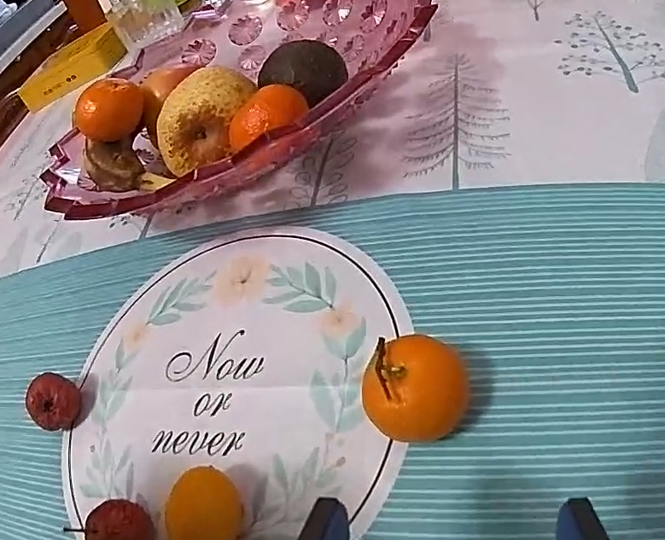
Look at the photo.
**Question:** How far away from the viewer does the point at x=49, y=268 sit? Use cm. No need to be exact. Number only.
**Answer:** 38

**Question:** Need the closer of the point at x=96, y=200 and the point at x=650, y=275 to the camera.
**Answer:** point at x=650, y=275

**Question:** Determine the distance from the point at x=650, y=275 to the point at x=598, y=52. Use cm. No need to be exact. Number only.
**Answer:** 20

